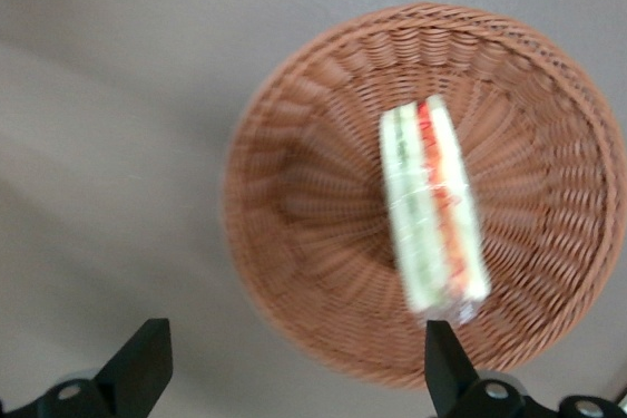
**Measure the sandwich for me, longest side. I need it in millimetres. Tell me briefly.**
152 millimetres or so.

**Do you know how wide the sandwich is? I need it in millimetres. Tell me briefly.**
54 millimetres or so.

